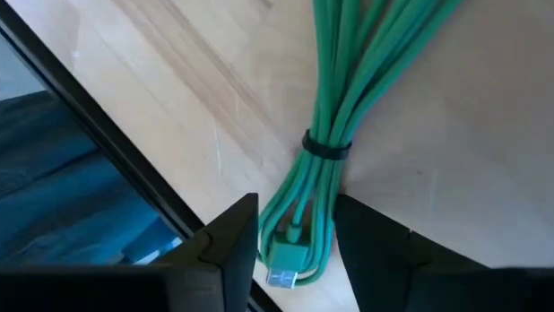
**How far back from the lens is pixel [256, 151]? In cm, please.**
12

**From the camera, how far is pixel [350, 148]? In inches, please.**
4

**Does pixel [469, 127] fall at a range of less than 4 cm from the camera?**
No

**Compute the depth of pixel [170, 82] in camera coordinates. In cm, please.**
12

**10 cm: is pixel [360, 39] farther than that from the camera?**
No

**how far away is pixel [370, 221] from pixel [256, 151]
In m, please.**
0.05

